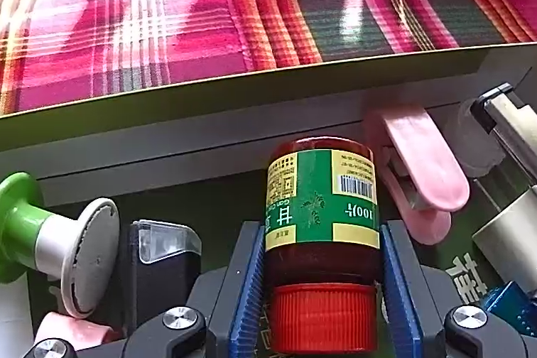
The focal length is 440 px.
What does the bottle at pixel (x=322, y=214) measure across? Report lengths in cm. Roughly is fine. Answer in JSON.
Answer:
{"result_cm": 3}
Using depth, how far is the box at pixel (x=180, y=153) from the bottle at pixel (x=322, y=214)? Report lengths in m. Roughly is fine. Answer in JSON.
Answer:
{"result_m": 0.06}
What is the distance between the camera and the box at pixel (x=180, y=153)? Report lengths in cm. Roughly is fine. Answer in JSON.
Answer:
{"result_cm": 14}
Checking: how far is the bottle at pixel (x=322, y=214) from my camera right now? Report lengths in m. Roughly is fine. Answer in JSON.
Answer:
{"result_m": 0.11}
